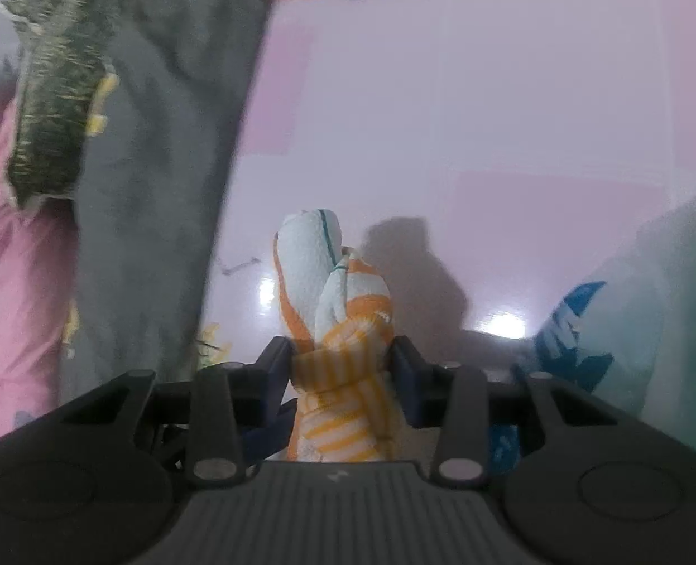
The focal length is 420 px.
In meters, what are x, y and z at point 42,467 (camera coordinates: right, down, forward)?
(-0.049, 0.031, 0.049)

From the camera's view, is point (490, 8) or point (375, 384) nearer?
point (375, 384)

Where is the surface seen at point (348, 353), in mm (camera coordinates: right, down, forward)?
(0, 21, 124)

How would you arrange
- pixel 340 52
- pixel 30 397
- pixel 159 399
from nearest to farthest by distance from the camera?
pixel 159 399, pixel 340 52, pixel 30 397

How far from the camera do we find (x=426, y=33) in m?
0.197

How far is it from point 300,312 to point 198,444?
7.5 centimetres

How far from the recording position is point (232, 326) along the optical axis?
257 mm

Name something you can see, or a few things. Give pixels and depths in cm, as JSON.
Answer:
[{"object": "pale plastic bag", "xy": [667, 311], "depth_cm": 9.8}]

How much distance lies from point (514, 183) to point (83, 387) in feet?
1.124

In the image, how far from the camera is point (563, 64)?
0.153 m

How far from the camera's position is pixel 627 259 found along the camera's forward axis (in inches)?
5.18

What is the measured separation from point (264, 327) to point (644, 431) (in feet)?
0.692

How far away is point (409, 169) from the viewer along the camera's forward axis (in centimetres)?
20.0

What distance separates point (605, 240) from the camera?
14.4cm

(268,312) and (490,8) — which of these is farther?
(268,312)

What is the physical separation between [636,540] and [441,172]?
175 millimetres

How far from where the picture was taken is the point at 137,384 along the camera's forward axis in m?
0.081

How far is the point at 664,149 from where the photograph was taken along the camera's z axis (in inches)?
5.02
